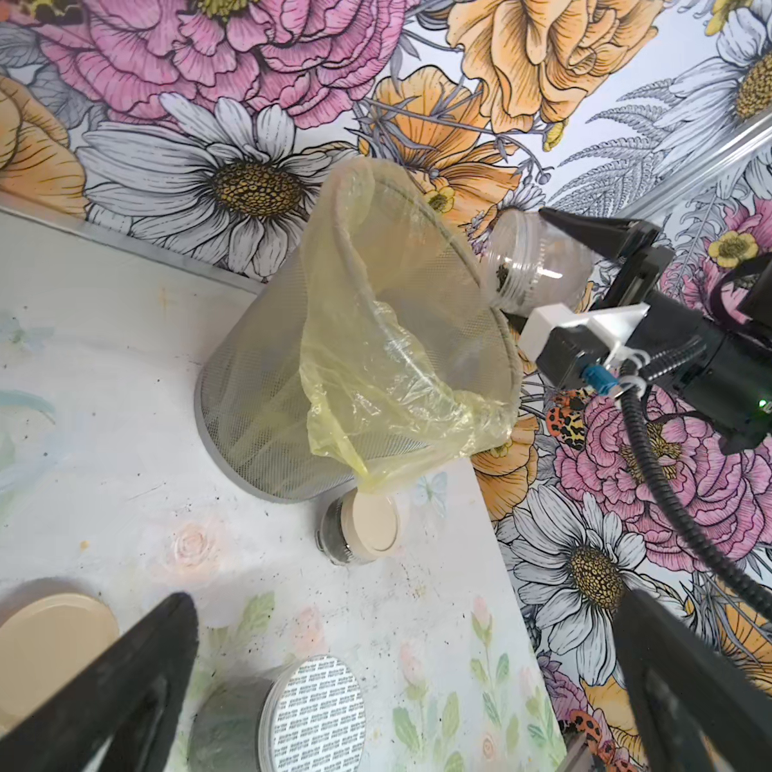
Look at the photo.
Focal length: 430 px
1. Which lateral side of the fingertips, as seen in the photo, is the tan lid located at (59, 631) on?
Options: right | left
left
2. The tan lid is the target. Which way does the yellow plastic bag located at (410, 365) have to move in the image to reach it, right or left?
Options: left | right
left
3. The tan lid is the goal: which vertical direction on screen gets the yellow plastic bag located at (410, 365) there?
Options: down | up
down
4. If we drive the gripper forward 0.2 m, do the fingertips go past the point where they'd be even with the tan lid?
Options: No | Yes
Yes
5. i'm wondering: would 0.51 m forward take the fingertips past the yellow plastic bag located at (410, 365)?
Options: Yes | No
Yes
